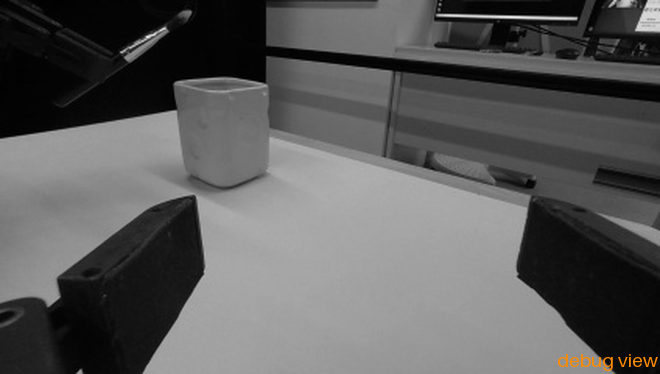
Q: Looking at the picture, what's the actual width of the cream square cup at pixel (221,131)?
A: ~0.097 m
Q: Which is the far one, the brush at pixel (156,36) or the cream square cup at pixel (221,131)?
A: the cream square cup
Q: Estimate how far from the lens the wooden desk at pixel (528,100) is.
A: ~1.252 m
